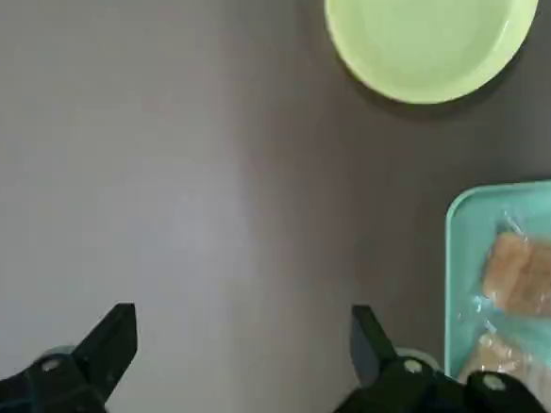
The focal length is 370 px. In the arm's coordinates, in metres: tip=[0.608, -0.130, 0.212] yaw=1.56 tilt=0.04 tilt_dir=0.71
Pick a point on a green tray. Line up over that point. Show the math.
Green tray: at (534, 205)
Going straight down, the gripper lands at: (254, 209)
Gap right in the image ≈ 0.285 m
Gap up in the image ≈ 0.003 m
Image right, in the arm's axes = (cos(yaw), sin(yaw)) = (cos(1.56), sin(1.56)) = (0.011, 1.000)
Image up, in the arm's axes = (-sin(yaw), cos(yaw)) = (-1.000, 0.011)
Move = gap right · image right + gap up · image up = 0.285 · (0.011, 1.000) + 0.003 · (-1.000, 0.011) = (0.000, 0.285) m
Target = tip + move = (0.608, -0.130) + (0.000, 0.285) = (0.608, 0.155) m
Length of the move = √(0.000² + 0.285²) = 0.285 m
Lined up before moving (within 0.02 m)? 0.285 ≥ 0.02, so no
